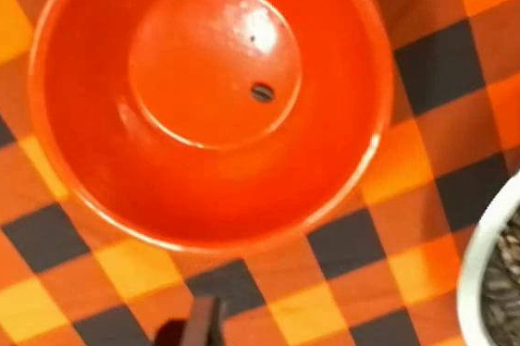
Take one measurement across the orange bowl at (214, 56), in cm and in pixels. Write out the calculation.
Physical size ≈ 15.3 cm
Opposite edges: (30, 82), (391, 82)
Apparent size = 391 - 30 = 361 px
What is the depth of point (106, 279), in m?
0.42
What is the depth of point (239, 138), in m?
0.35
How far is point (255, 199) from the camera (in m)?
0.34
